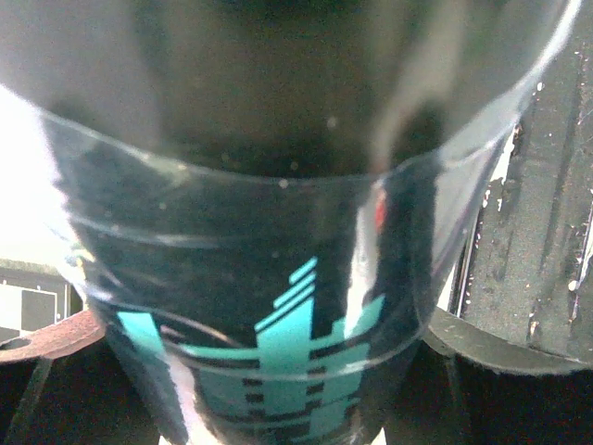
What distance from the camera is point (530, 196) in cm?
25.0

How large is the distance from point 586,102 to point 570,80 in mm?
16

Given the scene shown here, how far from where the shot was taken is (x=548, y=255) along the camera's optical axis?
0.248 meters

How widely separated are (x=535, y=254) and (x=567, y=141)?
0.235ft

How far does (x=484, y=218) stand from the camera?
10.17 inches

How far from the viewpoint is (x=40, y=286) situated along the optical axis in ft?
1.063

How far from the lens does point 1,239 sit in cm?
35.6

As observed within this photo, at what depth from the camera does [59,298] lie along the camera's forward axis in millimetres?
320

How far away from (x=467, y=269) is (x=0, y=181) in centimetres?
39.4

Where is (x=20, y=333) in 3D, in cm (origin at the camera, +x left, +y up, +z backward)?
(23.1, -9.3, -33.0)

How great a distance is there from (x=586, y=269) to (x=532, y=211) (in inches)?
1.81

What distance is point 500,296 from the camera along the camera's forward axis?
25.8 centimetres

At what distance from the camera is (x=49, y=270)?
1.132ft

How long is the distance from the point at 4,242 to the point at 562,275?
443 mm

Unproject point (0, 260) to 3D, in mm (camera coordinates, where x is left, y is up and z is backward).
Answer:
(269, -34, -358)

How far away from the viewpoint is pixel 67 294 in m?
0.319

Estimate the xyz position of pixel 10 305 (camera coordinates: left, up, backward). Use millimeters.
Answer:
(241, -70, -331)
